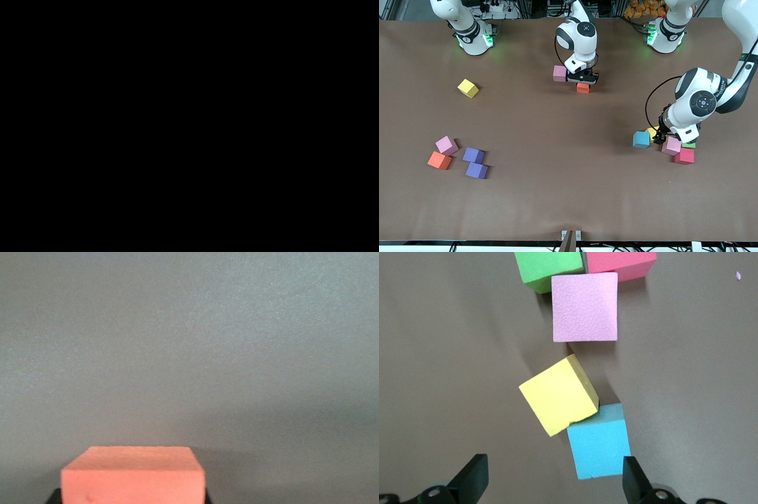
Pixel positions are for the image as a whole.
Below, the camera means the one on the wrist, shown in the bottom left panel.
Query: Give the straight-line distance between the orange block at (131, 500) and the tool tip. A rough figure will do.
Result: 4 cm.
